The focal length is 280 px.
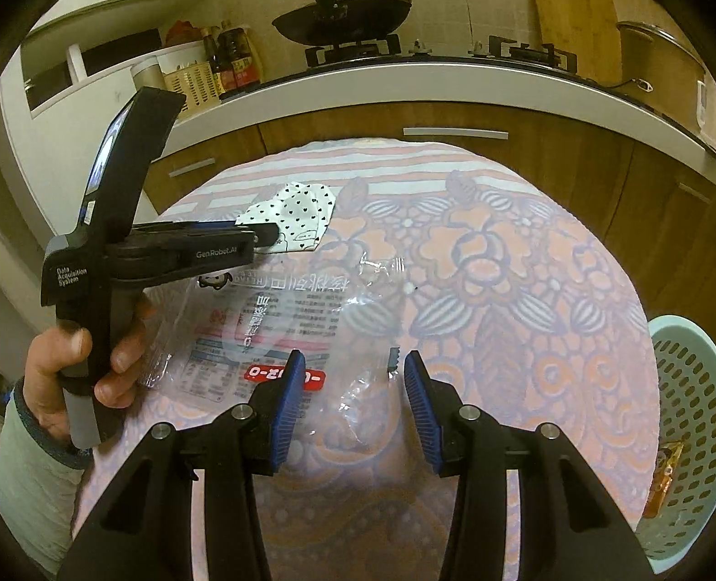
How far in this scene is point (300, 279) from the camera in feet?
0.636

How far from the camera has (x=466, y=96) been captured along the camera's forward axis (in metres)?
0.270

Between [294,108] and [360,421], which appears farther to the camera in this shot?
[294,108]

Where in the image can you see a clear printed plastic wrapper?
[267,324]

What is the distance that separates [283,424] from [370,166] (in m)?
0.274

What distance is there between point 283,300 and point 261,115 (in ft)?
1.090

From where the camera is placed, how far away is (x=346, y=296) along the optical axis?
0.582 feet

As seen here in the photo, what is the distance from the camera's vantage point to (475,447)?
0.063m

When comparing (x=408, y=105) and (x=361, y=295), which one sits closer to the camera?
(x=361, y=295)

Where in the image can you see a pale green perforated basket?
(689, 360)

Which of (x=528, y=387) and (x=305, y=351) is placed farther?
(x=305, y=351)

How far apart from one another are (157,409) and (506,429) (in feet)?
0.654

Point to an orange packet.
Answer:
(665, 474)

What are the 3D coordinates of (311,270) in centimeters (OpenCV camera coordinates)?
(-3.3, -1.5, 19.8)

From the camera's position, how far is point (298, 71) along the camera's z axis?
72.3 cm

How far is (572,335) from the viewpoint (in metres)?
0.127

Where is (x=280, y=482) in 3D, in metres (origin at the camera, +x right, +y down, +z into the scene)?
(-0.038, 0.094, 0.110)

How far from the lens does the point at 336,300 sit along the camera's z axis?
17.7 centimetres

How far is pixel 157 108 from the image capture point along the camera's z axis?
8.9 centimetres

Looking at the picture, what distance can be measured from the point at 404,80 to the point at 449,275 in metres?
0.272
